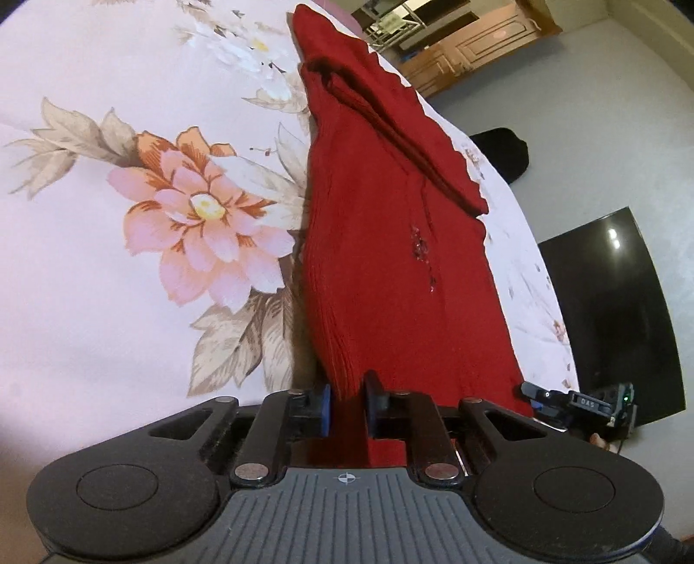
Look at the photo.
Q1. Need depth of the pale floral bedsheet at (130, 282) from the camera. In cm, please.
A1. ~9.9 centimeters

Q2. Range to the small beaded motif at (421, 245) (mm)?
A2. ~285 millimeters

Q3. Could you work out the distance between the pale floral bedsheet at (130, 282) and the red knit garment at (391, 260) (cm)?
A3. ~17.6 centimeters

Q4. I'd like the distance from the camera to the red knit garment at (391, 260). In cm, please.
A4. ~23.4 centimeters

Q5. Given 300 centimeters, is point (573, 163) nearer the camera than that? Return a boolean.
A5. true

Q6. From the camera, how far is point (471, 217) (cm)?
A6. ~45.5 centimeters

